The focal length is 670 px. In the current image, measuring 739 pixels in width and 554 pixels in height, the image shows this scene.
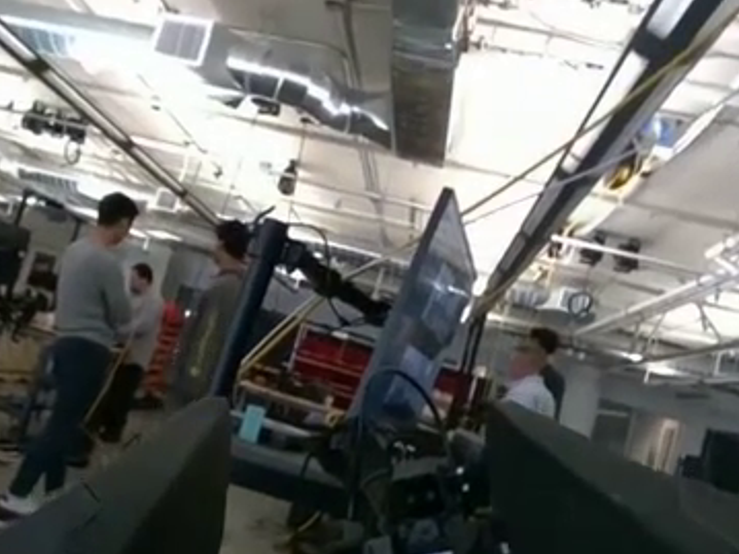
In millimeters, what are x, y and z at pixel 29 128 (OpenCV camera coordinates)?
(-2552, -1116, 4808)

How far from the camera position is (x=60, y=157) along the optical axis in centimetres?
484.5

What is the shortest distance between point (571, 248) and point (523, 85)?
5.162 ft

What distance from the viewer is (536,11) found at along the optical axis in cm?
305.0

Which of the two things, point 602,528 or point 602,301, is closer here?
point 602,528

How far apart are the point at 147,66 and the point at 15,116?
168.1 centimetres

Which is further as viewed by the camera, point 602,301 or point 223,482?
point 602,301

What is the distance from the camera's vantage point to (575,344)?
4.669 meters

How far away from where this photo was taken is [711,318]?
4.606m

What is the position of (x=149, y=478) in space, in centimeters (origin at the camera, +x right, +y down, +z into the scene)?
(-2.5, 2.3, 7.3)

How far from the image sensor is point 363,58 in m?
3.662

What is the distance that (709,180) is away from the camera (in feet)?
12.743

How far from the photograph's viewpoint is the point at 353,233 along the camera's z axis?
5030 millimetres

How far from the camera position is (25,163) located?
15.770ft

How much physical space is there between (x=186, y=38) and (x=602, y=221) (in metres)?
2.936

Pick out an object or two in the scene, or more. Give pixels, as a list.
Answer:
- table (9, 314)

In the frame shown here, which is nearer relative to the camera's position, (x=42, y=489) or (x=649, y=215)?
(x=42, y=489)

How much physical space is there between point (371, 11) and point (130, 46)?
1349mm
